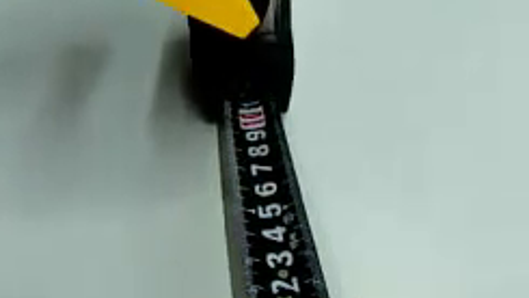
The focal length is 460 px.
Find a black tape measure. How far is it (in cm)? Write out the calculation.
Pixel: (266, 219)
Edges: (230, 239), (308, 222)
Span in the image = sqrt((308 - 230)**2 + (239 - 222)**2) = 80 px
Physical span ~ 2.5 cm
Depth = focal length * physical span / span in the image = 460 * 2.5 / 80 = 14.4 cm
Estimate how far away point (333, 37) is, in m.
0.27
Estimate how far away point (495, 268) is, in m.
0.14
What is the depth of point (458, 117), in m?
0.21
